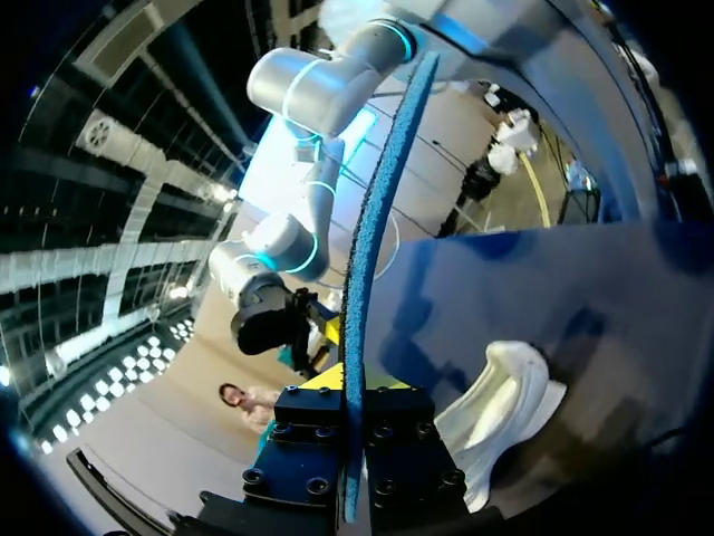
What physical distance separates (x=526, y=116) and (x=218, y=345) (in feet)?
13.305

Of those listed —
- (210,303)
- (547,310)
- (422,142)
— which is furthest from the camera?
(210,303)

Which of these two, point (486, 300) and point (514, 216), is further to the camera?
point (514, 216)

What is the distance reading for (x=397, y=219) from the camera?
2.224 metres

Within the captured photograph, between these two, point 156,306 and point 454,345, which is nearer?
point 454,345

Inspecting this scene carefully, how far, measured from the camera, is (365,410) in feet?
0.239

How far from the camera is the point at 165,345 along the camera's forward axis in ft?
14.671

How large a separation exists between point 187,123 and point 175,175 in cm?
113.0

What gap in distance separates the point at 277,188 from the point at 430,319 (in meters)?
1.503

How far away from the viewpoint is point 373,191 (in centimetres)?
6.8

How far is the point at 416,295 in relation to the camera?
0.651 m

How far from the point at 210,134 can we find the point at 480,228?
5.214 m

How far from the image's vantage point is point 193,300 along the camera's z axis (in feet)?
18.892

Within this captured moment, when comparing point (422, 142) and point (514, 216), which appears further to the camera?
point (422, 142)

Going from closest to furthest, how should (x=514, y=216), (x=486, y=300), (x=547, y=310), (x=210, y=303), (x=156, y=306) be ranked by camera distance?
(x=547, y=310)
(x=486, y=300)
(x=514, y=216)
(x=210, y=303)
(x=156, y=306)

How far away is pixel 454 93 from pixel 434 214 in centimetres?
152.0

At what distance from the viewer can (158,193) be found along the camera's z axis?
10.722 ft

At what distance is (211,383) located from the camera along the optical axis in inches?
79.15

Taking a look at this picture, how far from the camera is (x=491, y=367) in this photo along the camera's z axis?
214mm

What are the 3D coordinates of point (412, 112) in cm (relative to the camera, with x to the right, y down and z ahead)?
(1.8, -5.1, 6.0)

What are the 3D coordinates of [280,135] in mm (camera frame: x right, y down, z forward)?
(-531, -981, 1415)

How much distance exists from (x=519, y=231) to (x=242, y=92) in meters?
5.697

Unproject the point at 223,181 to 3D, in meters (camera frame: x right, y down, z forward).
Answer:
(-3.400, -2.380, 5.092)
